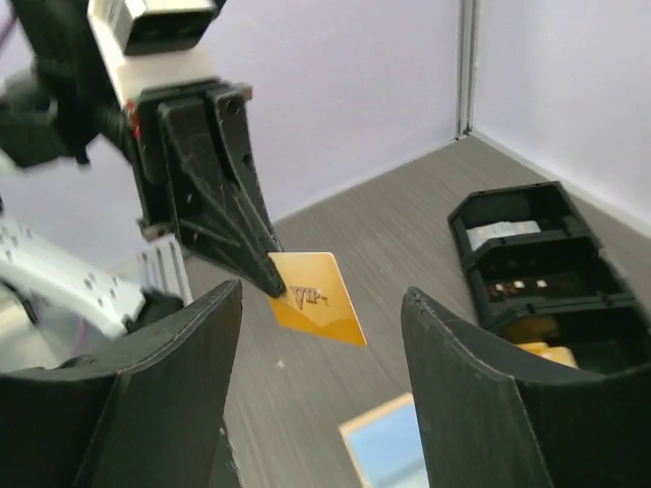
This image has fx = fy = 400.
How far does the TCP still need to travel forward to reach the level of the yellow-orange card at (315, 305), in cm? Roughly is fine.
3 centimeters
